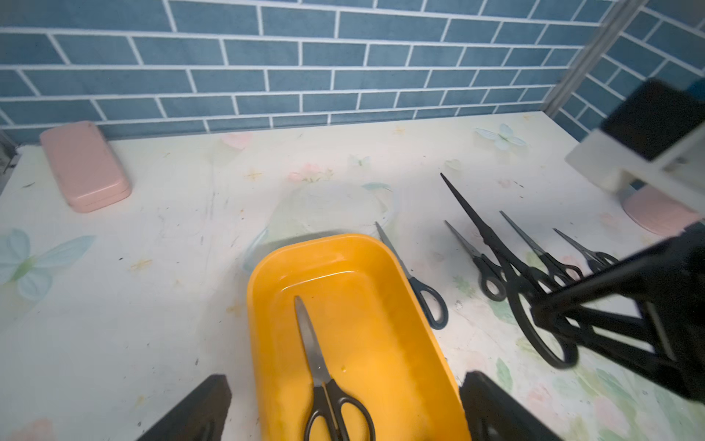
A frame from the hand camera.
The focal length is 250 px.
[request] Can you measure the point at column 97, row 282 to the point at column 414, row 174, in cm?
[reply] Approximately 48.0 centimeters.
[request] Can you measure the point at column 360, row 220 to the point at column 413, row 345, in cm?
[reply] Approximately 18.6 centimeters.
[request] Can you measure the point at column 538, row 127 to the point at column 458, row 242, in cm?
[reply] Approximately 46.8 centimeters.
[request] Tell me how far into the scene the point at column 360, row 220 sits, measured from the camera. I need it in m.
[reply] Approximately 0.385 meters.
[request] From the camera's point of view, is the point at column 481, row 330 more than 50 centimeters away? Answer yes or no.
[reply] no
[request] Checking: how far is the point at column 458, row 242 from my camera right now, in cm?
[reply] The point at column 458, row 242 sits about 38.6 centimeters away.
